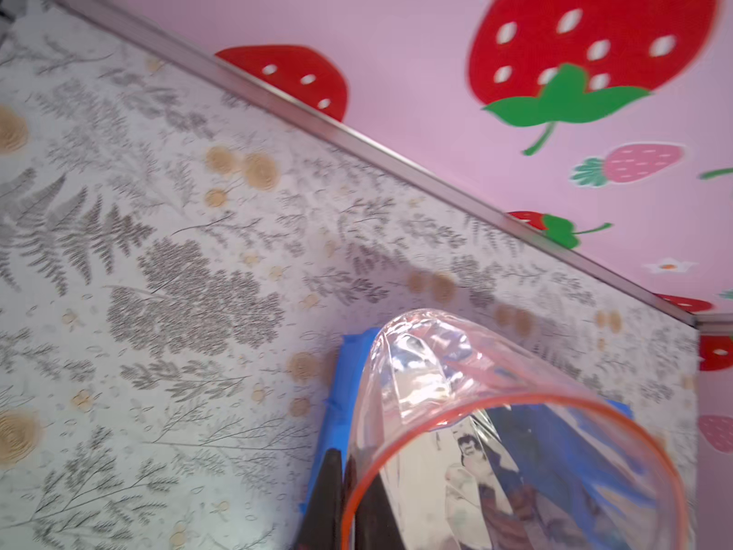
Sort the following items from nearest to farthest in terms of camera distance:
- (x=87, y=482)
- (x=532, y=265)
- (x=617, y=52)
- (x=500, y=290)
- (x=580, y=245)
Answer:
1. (x=87, y=482)
2. (x=617, y=52)
3. (x=500, y=290)
4. (x=532, y=265)
5. (x=580, y=245)

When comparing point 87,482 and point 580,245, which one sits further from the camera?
point 580,245

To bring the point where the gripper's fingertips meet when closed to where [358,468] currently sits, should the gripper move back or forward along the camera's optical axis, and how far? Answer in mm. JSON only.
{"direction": "back", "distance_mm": 18}

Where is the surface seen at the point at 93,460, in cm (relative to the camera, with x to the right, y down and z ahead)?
(-23.3, 14.8, 24.4)

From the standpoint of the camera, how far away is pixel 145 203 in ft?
0.940

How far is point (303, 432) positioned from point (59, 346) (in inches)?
9.04

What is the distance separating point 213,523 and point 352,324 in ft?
0.732

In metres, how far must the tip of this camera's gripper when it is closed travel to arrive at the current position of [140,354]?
0.268

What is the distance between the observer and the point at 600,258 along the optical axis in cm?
56.2

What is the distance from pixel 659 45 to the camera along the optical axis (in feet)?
0.856

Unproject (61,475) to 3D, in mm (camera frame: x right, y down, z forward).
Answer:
(-253, 155, 234)

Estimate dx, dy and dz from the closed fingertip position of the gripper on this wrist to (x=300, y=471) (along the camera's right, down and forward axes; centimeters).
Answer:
(-6.3, 13.7, 21.9)

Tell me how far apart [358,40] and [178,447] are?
0.395 meters

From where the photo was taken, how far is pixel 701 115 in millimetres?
304

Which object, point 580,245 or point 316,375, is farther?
point 580,245

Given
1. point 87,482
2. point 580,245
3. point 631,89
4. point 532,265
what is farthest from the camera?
point 580,245

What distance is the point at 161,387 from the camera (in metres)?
0.271

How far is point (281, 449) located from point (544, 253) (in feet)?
1.521

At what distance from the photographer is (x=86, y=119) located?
0.907 ft

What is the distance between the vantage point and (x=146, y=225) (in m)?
0.285

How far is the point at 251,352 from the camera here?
307mm

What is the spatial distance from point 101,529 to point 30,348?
15.5 cm

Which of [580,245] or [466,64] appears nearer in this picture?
[466,64]

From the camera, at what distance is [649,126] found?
0.324 m

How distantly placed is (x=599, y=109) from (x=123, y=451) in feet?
1.744

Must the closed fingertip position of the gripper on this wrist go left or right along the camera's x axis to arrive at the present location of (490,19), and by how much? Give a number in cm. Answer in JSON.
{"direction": "right", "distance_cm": 10.7}

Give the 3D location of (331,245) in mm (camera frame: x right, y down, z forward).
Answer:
(-42, -31, 359)
